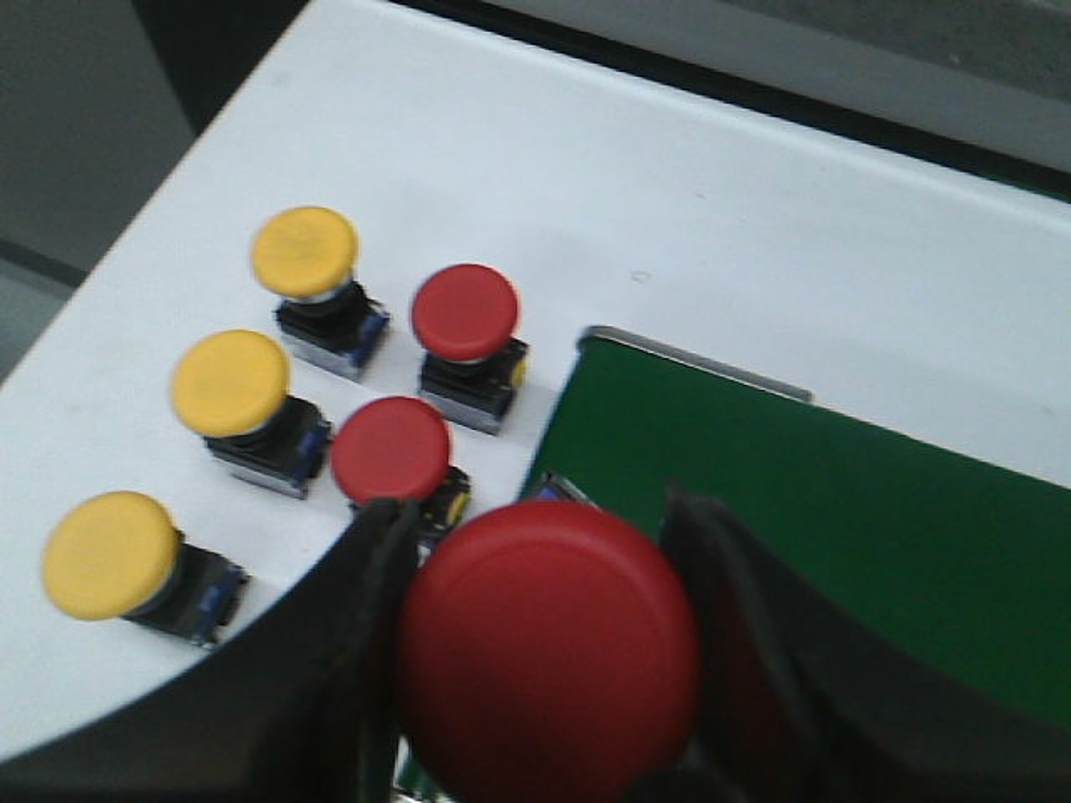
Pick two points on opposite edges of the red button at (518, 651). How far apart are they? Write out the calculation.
Physical size ≈ 3.6 cm
Edge pixels: (399, 651), (696, 651)
Size in pixels = 696 − 399 = 297 px
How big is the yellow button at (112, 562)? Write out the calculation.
Physical size ≈ 3.6 cm
Edge pixels: (76, 507), (140, 603)
Size in pixels = √((140 − 76)² + (603 − 507)²) = 115 px
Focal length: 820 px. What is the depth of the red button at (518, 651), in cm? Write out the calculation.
Depth = focal length × physical size ÷ size in pixels = 820 × 3.6 ÷ 297 = 9.9 cm
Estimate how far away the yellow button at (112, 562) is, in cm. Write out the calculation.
Depth = focal length × physical size ÷ size in pixels = 820 × 3.6 ÷ 115 = 25.7 cm
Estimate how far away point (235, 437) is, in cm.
27.7
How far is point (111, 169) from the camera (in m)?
0.813
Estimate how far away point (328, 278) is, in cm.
28.6
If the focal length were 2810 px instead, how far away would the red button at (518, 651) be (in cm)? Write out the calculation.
Depth = focal length × physical size ÷ size in pixels = 2810 × 3.6 ÷ 297 = 34.1 cm
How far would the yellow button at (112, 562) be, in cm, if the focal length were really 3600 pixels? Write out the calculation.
Depth = focal length × physical size ÷ size in pixels = 3600 × 3.6 ÷ 115 = 112.7 cm
